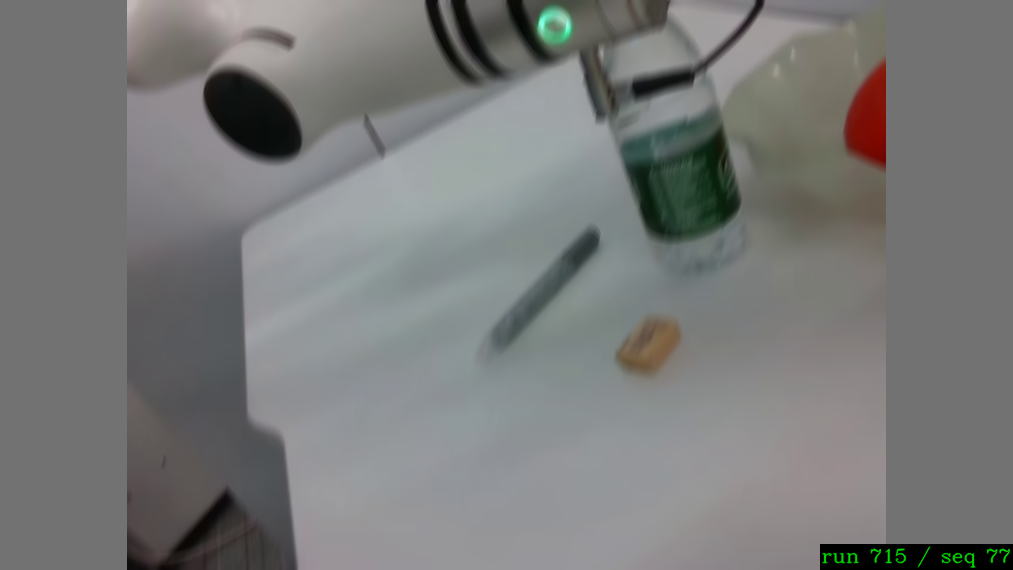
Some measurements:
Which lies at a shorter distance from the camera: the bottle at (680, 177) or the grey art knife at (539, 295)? the bottle
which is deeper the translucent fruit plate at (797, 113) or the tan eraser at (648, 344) the translucent fruit plate
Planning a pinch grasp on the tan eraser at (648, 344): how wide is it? 0.9 in
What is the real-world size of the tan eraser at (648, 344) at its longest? 1.4 in
